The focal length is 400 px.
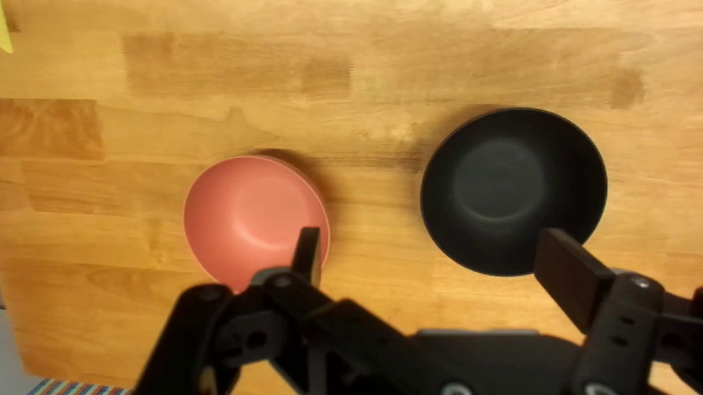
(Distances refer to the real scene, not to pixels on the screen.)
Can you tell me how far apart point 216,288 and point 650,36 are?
1.517 ft

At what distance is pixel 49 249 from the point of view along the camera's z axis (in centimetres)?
58.7

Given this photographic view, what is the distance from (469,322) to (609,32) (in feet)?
1.170

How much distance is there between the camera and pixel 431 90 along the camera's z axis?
1.426 ft

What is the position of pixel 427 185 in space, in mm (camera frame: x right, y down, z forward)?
(77, -14, 421)

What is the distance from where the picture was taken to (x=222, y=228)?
0.506 meters

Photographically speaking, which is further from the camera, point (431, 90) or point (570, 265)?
point (431, 90)

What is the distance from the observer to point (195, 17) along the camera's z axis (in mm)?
451

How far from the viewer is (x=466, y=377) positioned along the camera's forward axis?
0.073 m

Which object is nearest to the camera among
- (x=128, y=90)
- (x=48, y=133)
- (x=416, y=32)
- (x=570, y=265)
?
(x=570, y=265)

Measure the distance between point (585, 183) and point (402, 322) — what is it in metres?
0.276

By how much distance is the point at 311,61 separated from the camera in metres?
0.445

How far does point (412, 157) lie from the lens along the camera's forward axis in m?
0.461

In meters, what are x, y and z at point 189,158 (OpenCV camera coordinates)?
(-0.206, -0.051, 0.506)

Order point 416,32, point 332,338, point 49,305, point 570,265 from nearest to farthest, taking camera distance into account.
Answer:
point 332,338 < point 570,265 < point 416,32 < point 49,305

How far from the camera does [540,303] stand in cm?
49.1

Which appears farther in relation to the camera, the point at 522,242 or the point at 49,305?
the point at 49,305

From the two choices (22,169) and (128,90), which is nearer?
(128,90)

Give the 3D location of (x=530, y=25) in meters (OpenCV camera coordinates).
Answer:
(0.177, -0.173, 0.401)

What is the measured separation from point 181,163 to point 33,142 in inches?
8.29

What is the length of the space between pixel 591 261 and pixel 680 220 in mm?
414

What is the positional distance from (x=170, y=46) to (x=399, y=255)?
366 millimetres

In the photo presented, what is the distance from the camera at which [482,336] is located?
0.096 meters
